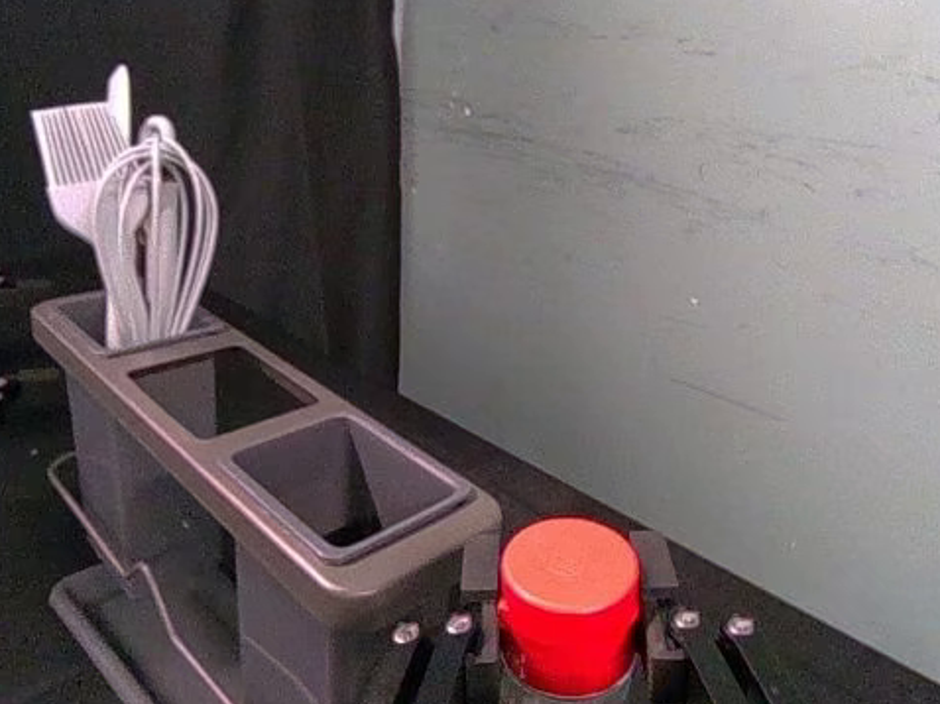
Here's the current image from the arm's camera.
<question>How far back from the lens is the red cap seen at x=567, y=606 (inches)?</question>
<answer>roughly 5.1 in</answer>
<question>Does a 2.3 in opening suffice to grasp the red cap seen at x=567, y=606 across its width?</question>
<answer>yes</answer>
